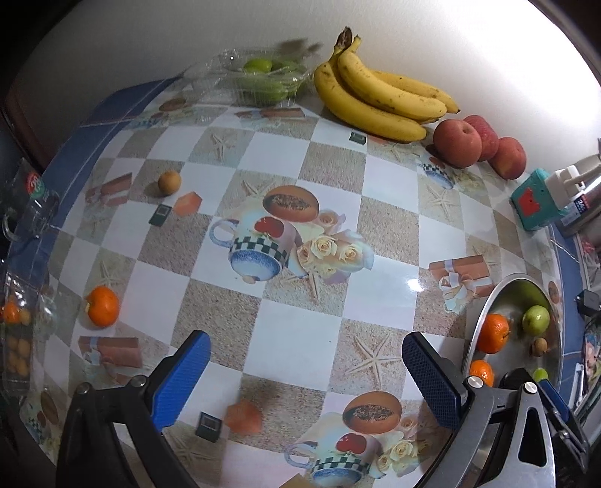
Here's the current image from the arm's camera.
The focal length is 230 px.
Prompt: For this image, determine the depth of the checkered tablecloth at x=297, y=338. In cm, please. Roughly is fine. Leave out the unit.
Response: 17

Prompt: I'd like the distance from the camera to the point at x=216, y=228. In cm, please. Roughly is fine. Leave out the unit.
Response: 20

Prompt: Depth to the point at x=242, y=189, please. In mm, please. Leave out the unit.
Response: 216

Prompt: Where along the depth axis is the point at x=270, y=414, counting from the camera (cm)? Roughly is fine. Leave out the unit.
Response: 15

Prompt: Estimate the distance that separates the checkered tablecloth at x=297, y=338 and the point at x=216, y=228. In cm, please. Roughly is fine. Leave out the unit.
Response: 12

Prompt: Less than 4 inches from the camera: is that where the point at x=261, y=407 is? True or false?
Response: false

